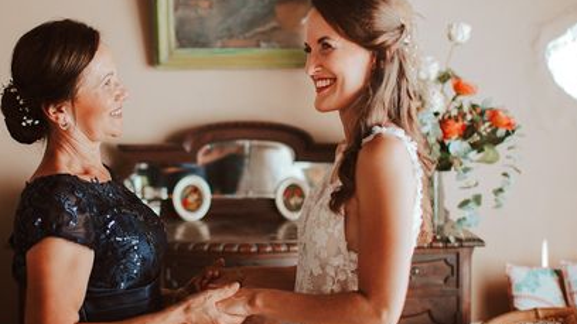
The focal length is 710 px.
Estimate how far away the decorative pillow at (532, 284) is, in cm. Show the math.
Edge pixels: (509, 289), (563, 289)
Real span ≈ 23.4 cm
Apparent span = 563 - 509 = 54 px
Distance from the camera = focal length × real span / apparent span = 710 × 23.4 / 54 = 307.7 cm
